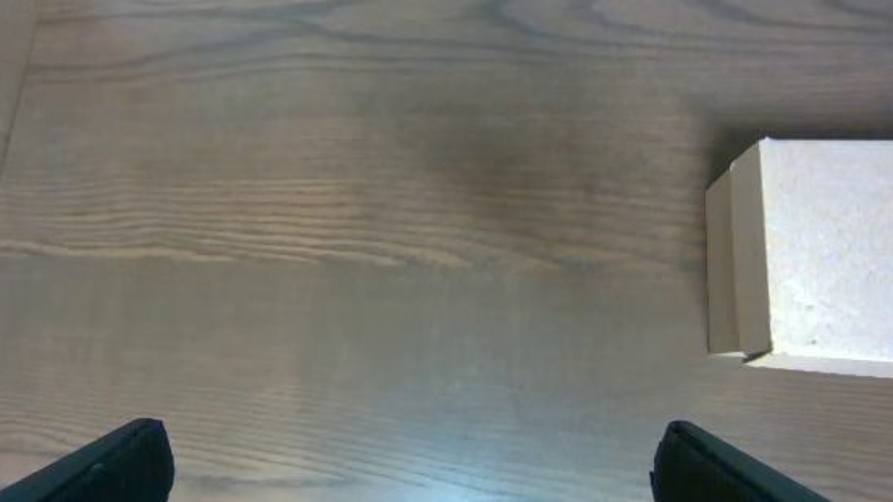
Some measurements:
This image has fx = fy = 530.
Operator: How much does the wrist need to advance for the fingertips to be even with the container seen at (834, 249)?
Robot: approximately 21.0 cm
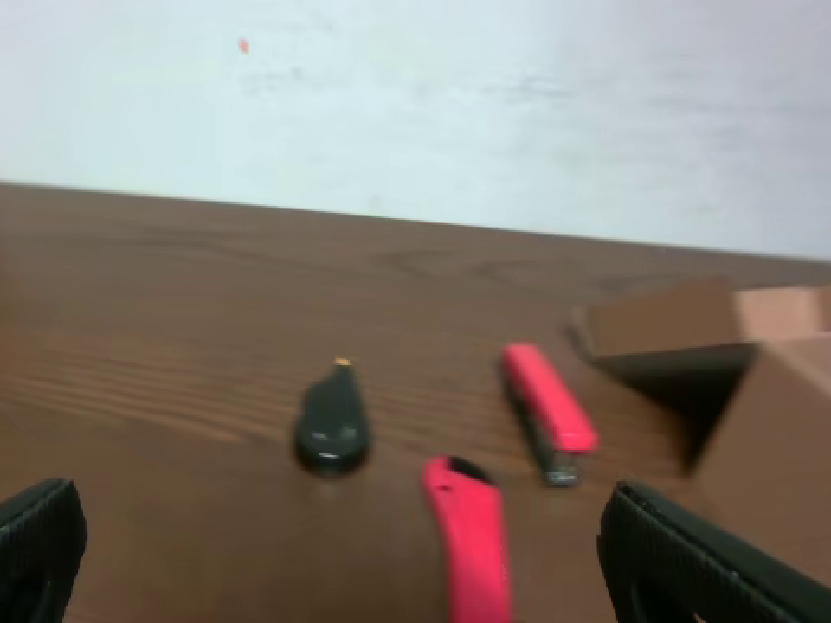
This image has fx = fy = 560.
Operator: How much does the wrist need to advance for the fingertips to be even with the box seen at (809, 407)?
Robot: approximately 12.3 cm
